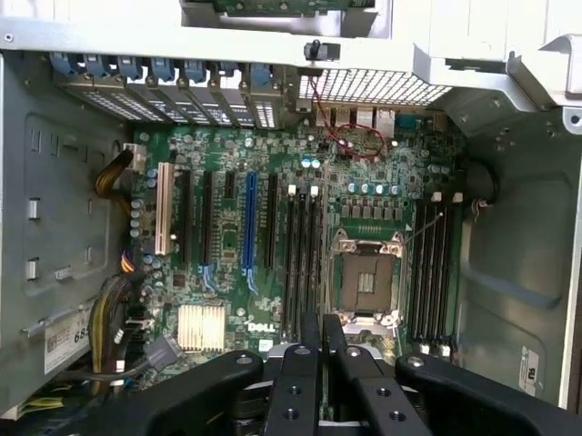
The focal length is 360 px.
100 mm — is pixel x=255, y=85 closer than that to the camera?
No.

440 mm — is pixel x=21, y=345 closer than that to the camera?
Yes.

500 mm — is pixel x=157, y=292 closer than that to the camera?
Yes.

560 mm — is pixel x=65, y=341 closer than that to the camera?
Yes.

600 mm — is pixel x=51, y=386 closer than that to the camera?
Yes.

200 mm — is pixel x=457, y=301 closer than that to the camera?
No.

Please give distance of pixel x=65, y=341 from pixel x=135, y=102.
About 189 mm.

